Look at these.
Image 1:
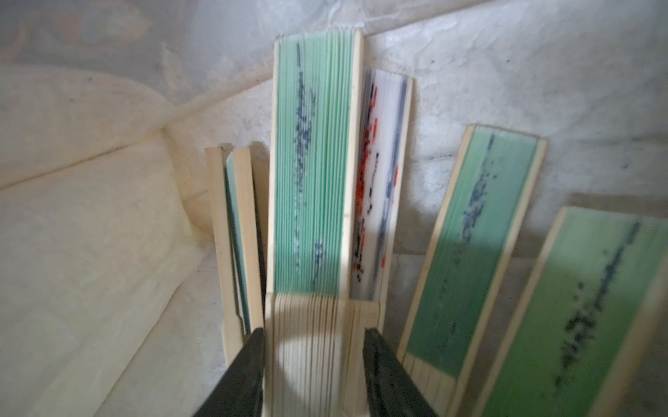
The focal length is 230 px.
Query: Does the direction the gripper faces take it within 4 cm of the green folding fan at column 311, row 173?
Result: No
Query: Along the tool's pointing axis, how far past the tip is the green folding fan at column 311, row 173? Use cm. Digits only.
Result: 2.6
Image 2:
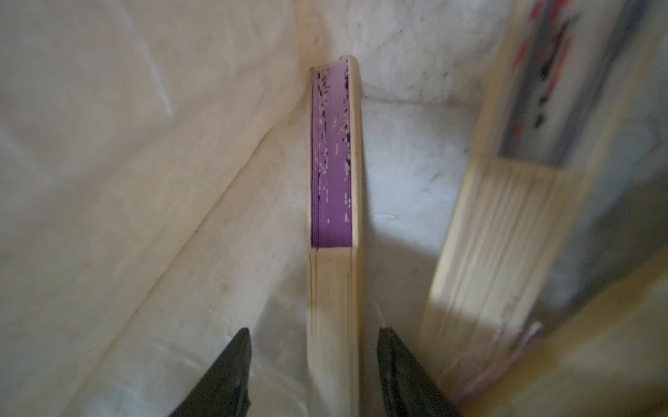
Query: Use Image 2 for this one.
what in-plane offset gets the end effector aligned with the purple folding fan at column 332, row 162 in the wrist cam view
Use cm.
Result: 0.5 to the right, 5.1 up
